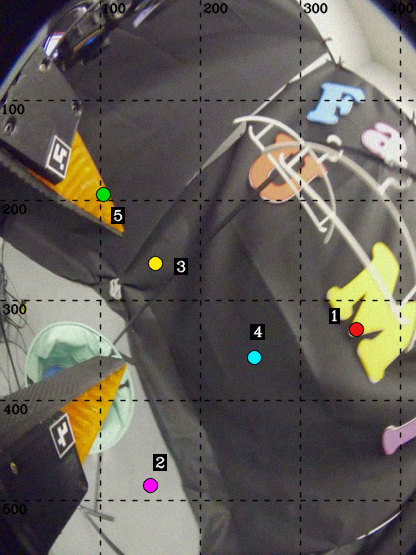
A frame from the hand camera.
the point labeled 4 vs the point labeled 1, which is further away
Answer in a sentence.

I think the point labeled 4.

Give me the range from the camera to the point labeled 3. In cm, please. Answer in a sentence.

The depth is 118.9 cm.

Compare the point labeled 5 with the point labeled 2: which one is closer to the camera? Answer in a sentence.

That would be the point labeled 5.

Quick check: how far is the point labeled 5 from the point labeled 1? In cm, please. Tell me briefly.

Close to 74.1 cm.

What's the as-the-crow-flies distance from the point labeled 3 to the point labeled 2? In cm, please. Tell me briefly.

About 103.8 cm, straight-line.

